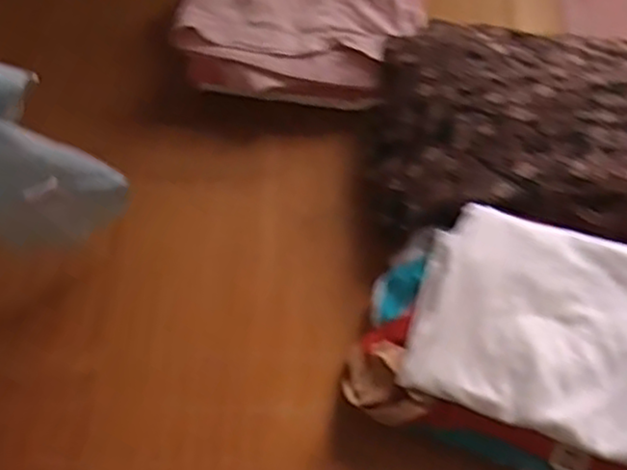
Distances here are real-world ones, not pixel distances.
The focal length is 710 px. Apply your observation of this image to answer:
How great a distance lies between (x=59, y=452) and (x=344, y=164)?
43.4 cm

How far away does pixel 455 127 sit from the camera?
70.7 centimetres

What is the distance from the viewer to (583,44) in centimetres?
75.4

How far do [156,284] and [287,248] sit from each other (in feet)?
0.474

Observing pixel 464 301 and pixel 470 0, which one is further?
pixel 470 0

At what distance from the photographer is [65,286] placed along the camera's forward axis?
0.759 m

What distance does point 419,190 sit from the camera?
2.324 feet

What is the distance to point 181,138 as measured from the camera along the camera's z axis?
89.5cm

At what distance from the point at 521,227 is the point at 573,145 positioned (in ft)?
0.323

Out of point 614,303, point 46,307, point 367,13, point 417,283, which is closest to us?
point 614,303

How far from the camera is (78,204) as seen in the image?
70.4 cm

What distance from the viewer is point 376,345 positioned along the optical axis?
0.679 meters

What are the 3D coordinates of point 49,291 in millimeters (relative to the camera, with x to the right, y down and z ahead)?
(-282, 60, 765)

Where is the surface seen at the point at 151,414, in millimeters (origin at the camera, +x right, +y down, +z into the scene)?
(-161, 179, 707)

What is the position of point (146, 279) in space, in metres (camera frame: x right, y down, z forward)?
(-0.174, 0.047, 0.745)

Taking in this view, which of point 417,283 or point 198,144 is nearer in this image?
point 417,283

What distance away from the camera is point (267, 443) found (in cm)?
69.3

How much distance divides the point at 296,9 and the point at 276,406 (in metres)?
0.455

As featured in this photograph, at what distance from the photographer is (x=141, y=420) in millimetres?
705

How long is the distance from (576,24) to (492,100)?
24.4 centimetres

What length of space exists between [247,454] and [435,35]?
481 mm

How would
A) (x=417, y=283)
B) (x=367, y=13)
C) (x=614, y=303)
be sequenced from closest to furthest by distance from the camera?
(x=614, y=303)
(x=417, y=283)
(x=367, y=13)

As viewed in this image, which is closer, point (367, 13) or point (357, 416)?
point (357, 416)
